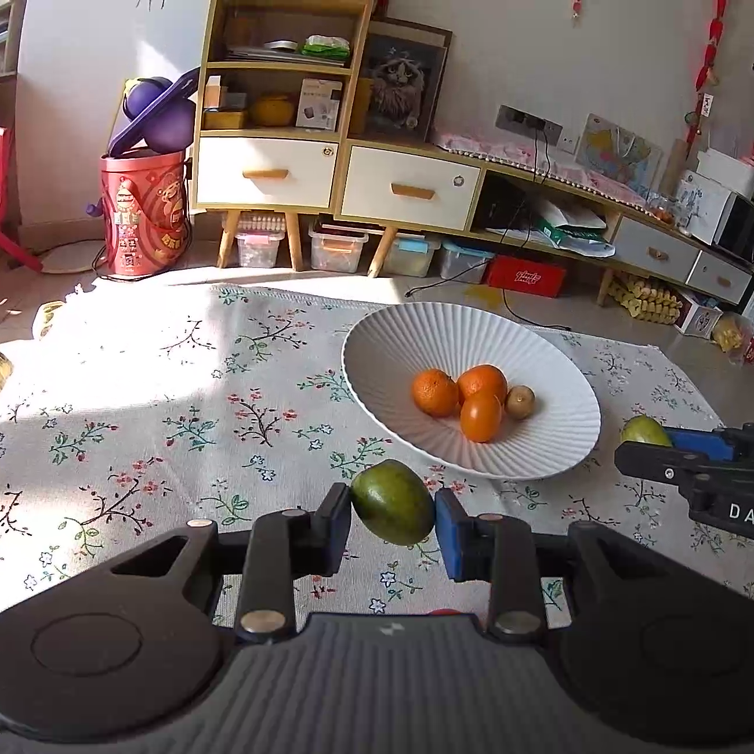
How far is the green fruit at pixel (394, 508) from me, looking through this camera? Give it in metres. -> 0.142 m
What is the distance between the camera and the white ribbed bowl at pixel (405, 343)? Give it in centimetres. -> 37.0 cm
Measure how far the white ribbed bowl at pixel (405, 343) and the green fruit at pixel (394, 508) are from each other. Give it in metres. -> 0.243 m
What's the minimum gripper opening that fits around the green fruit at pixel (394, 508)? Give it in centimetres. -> 2.6 cm
